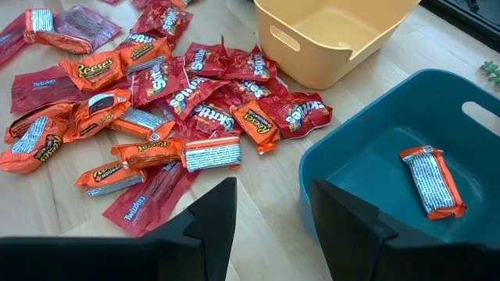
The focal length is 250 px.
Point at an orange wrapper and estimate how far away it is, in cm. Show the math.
Position in the image: (141, 155)
Opposite edges: (119, 158), (181, 150)
Span in the image = sqrt((181 - 119)**2 + (158 - 150)**2) = 63 px
Real span ~ 5.9 cm
Distance = focal length * real span / span in the image = 250 * 5.9 / 63 = 23.4 cm
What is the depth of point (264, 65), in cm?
32.4
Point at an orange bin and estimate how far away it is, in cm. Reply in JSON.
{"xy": [320, 34], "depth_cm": 39.0}
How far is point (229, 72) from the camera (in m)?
0.32
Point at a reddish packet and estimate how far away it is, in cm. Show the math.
Position in the image: (141, 210)
Opposite edges: (142, 183), (171, 213)
Span in the image = sqrt((171 - 142)**2 + (213 - 183)**2) = 42 px
Real span ~ 4.2 cm
Distance = focal length * real span / span in the image = 250 * 4.2 / 42 = 25.0 cm
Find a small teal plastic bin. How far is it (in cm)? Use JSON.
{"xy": [416, 117], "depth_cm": 28.1}
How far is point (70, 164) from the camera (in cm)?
26.7
